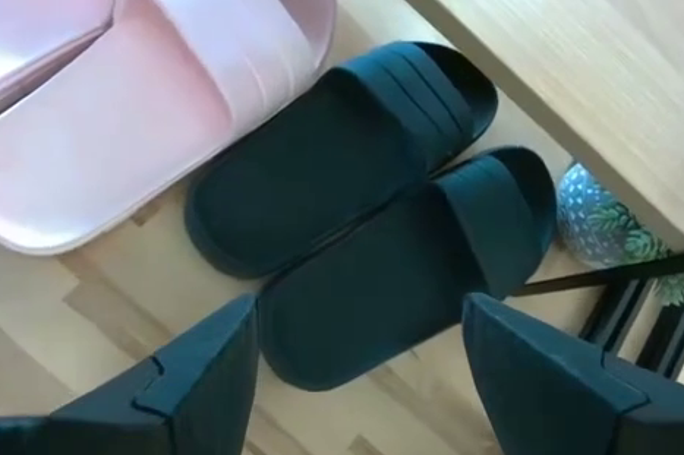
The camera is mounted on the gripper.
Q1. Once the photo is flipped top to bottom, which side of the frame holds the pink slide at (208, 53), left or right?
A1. Left

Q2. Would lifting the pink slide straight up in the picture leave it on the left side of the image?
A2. Yes

